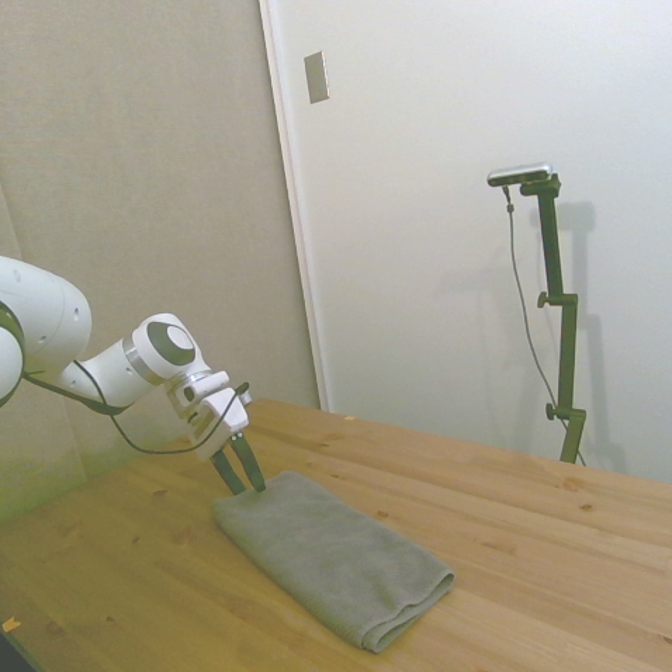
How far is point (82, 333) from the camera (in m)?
0.675
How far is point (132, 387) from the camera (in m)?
0.862
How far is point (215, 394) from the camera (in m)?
0.883
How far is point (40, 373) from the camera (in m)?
0.704
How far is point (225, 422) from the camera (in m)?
0.866
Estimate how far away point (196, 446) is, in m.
1.004
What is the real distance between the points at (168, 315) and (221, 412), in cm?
21.7
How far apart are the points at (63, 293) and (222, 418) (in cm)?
31.5
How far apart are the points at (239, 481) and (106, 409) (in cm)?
25.7
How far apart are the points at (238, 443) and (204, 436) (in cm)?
9.3
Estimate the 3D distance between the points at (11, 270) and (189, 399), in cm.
37.4
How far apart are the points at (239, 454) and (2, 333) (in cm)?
45.4
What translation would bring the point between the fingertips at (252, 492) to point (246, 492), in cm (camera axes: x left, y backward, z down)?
1.6, -3.7, 1.0
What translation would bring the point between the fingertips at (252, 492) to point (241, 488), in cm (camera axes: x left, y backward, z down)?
2.6, -3.6, 0.3
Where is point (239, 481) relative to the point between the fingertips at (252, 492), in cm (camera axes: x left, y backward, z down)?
2.9, -4.0, -0.8
